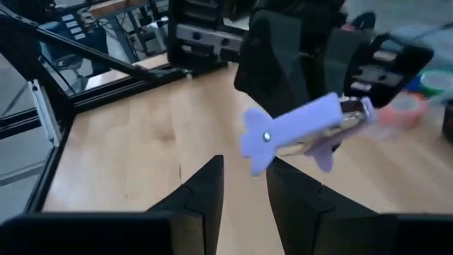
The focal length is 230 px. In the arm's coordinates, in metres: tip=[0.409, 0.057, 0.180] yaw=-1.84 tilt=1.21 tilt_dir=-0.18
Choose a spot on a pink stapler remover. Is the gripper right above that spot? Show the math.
Pink stapler remover: at (326, 120)
Going straight down, the gripper lands at: (248, 165)
Gap right in the picture ≈ 0.034 m
Gap up in the picture ≈ 0.001 m
Picture right, in the arm's axes = (cos(yaw), sin(yaw)) = (cos(-1.84), sin(-1.84)) = (-0.266, -0.964)
Picture up, in the arm's axes = (-sin(yaw), cos(yaw)) = (0.964, -0.266)
Move = gap right · picture right + gap up · picture up = 0.034 · (-0.266, -0.964) + 0.001 · (0.964, -0.266) = (-0.008, -0.033) m
Goal = tip + move = (0.409, 0.057) + (-0.008, -0.033) = (0.401, 0.024) m
Length of the move = √((-0.008)² + (-0.033)²) = 0.034 m
Lined up (within 0.02 m)? 0.034 ≥ 0.02, so no
